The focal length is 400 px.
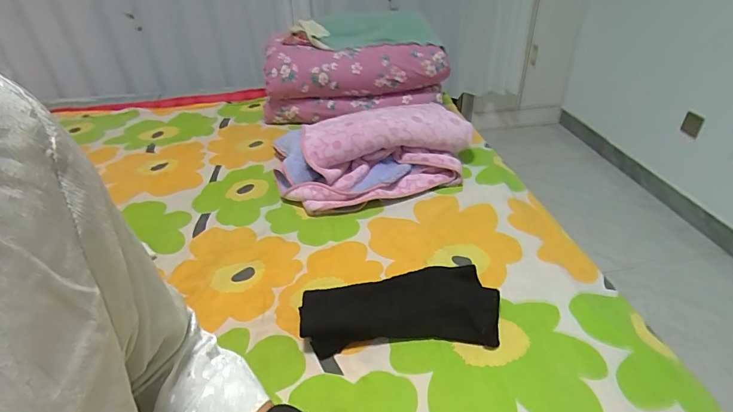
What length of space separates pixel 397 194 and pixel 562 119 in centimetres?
170.2

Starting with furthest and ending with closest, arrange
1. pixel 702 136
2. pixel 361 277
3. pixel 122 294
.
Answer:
1. pixel 702 136
2. pixel 361 277
3. pixel 122 294

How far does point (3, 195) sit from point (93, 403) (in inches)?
4.19

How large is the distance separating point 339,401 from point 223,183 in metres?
0.764

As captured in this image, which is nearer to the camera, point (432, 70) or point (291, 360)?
point (291, 360)

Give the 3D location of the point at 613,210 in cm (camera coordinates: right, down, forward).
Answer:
(110.5, 2.0, 180.4)

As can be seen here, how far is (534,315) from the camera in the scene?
0.736 meters

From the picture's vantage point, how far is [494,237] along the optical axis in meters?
0.928

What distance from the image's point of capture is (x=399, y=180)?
1.074 meters

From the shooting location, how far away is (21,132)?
17.8 centimetres

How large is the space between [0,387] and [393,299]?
24.55 inches

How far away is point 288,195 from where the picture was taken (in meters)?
1.078

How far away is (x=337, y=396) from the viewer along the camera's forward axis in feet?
2.093

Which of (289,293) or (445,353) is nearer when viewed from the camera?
(445,353)

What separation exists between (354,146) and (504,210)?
1.381 feet

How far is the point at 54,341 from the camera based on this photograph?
0.590ft

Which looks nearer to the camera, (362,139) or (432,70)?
(362,139)

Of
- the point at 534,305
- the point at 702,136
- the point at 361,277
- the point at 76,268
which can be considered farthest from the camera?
the point at 702,136

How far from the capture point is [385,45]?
1330mm

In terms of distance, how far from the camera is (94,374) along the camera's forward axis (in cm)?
19.7

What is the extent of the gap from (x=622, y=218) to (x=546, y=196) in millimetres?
327

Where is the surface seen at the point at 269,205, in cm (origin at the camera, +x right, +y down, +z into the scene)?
(-25.6, -0.1, 106.0)

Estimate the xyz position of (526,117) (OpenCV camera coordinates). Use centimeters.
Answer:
(96.1, -53.3, 241.8)
